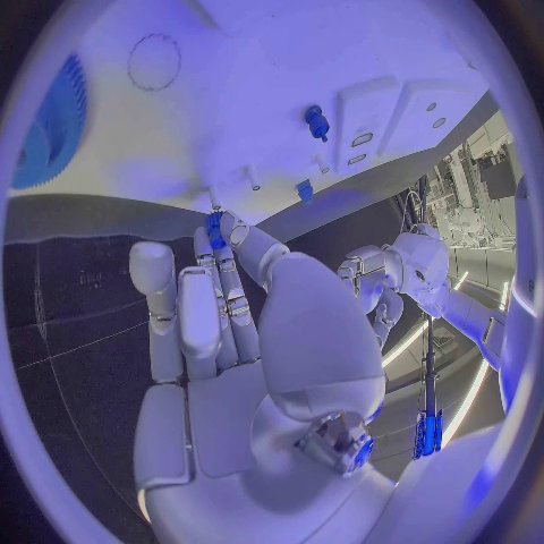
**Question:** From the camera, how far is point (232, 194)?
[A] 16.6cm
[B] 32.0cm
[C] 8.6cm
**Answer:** [A]

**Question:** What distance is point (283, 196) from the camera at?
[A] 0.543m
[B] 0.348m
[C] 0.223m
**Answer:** [C]

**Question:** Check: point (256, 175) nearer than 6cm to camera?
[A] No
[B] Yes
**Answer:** [A]

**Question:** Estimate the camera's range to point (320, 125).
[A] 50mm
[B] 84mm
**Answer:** [B]

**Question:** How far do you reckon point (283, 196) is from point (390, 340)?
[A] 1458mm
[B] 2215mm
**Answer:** [A]

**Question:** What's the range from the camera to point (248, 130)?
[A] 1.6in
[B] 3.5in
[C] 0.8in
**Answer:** [B]

